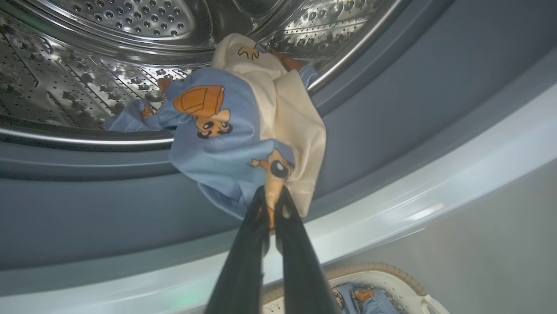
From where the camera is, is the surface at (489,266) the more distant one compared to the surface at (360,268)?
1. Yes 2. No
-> 1
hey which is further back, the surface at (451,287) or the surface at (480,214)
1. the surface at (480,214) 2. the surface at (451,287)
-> 1
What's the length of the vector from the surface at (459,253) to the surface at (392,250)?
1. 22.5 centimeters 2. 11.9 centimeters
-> 2
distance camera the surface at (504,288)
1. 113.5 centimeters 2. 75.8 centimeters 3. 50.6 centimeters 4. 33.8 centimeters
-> 4
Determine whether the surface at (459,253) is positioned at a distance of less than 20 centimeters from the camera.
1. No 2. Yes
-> 1
